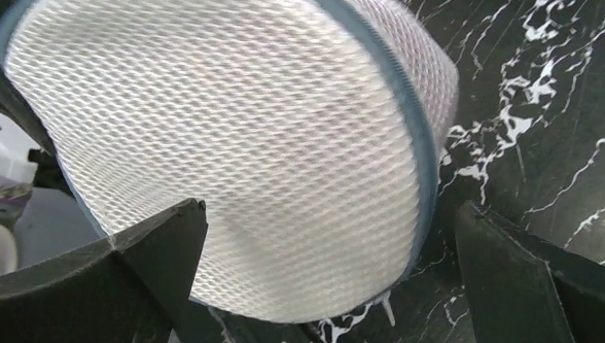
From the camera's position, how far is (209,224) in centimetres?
17.7

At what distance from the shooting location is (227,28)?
0.13 metres

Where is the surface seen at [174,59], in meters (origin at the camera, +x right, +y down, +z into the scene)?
(-0.040, -0.035, 0.144)

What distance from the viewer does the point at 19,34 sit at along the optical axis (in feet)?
0.52

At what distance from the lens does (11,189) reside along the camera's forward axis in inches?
32.12

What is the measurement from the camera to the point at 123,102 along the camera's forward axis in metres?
0.16

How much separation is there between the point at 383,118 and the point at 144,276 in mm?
74

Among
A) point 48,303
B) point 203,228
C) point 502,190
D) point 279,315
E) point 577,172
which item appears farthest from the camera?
point 502,190

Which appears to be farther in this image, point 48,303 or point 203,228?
point 203,228

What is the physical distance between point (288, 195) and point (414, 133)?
0.160 feet

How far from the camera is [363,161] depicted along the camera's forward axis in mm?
136

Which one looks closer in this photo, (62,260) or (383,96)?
(62,260)

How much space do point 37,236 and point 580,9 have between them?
0.79m

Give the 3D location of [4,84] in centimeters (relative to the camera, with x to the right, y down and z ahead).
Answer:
(-11.1, -3.3, 17.8)

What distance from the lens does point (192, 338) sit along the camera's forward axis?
47.8 centimetres

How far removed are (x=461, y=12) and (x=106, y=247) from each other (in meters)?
0.39

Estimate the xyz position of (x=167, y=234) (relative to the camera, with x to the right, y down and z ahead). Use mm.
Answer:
(-35, 16, 121)

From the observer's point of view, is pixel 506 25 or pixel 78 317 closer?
pixel 78 317

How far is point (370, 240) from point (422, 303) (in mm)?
218

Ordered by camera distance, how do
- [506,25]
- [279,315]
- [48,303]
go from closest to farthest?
[48,303] < [279,315] < [506,25]

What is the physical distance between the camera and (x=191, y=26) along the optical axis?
0.13 m

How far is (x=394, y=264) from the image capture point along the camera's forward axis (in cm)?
15.6

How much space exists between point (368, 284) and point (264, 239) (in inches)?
1.67
